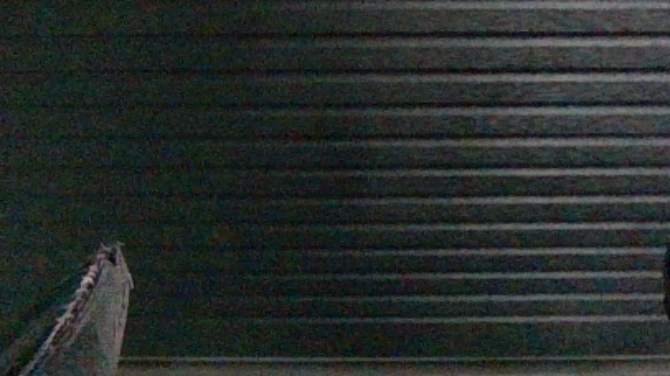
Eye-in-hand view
how far is the checkout at x=352, y=35 away from the gripper tips
A. 0.182 m B. 0.722 m C. 0.456 m D. 0.288 m
D. 0.288 m
